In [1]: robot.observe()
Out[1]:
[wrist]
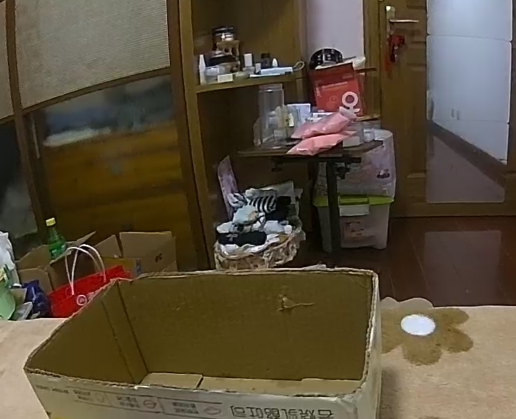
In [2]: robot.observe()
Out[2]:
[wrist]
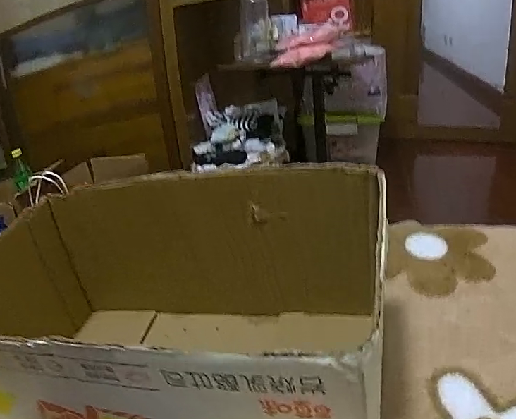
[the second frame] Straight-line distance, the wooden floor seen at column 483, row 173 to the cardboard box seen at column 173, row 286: 1.57 m.
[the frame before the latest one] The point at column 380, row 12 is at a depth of 1.71 m.
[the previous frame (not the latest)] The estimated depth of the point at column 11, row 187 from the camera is 1.73 m.
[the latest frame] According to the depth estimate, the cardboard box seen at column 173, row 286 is 0.31 m from the camera.
